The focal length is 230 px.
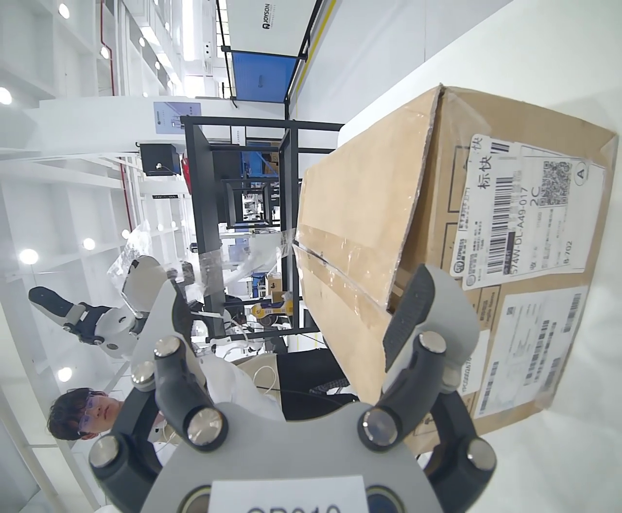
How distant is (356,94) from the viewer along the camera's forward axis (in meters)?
1.857

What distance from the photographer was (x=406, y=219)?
0.131m

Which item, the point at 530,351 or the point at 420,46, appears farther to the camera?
the point at 420,46

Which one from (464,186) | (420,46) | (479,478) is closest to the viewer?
(479,478)

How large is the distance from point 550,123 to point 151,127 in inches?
164.55

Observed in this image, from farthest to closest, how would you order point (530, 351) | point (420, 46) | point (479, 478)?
point (420, 46) → point (530, 351) → point (479, 478)

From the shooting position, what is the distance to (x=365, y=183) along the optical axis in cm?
18.1

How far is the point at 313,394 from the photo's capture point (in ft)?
2.775

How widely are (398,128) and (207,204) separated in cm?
83.0

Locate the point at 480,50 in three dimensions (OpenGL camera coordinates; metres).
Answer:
(0.192, 0.221, -0.234)

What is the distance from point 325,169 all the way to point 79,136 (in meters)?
4.481

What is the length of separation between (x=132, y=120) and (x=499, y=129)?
4.283 m

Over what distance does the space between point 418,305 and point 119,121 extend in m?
4.381

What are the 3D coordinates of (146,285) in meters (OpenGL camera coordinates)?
(-0.156, -0.034, -0.228)

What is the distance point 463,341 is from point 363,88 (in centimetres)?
213.6

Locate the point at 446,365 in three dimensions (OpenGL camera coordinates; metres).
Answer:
(0.047, -0.038, -0.076)

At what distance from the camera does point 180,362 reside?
0.073m

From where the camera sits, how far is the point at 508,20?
0.199 meters

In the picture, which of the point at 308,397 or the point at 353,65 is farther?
the point at 353,65

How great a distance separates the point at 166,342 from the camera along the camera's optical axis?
0.079 m

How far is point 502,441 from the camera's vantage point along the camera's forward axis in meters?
0.243

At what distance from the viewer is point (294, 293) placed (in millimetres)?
917

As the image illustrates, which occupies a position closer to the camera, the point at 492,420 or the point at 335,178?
the point at 492,420
